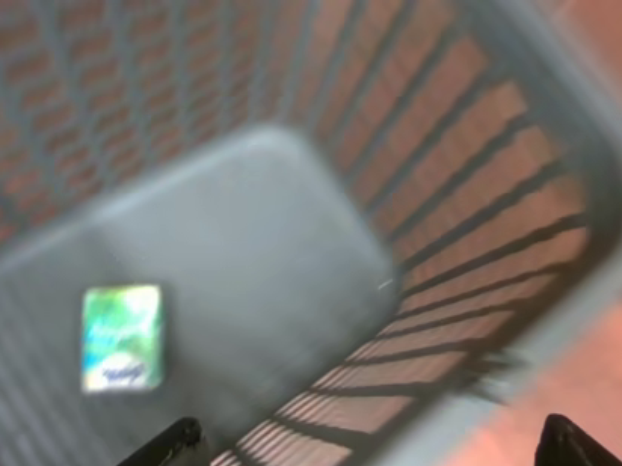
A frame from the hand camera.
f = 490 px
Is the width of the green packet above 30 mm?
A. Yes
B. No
A
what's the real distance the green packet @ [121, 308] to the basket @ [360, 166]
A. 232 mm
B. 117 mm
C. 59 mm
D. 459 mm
A
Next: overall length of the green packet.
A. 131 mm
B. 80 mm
B
